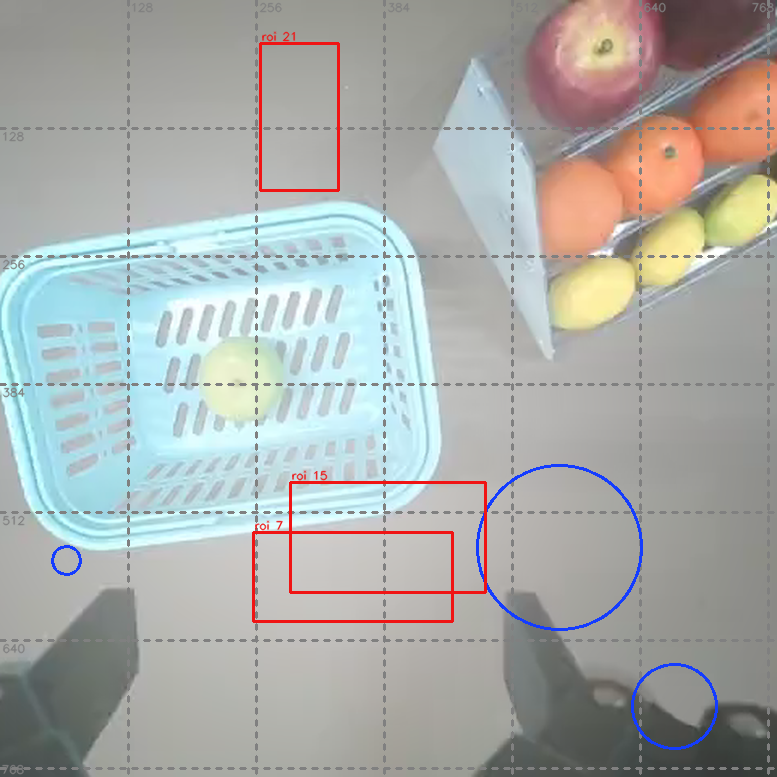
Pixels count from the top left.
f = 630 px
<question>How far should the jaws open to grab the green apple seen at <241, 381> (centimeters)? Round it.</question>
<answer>8</answer>
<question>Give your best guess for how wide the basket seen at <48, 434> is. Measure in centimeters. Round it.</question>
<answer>32</answer>
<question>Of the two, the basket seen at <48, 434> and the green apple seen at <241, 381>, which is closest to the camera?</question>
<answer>basket</answer>
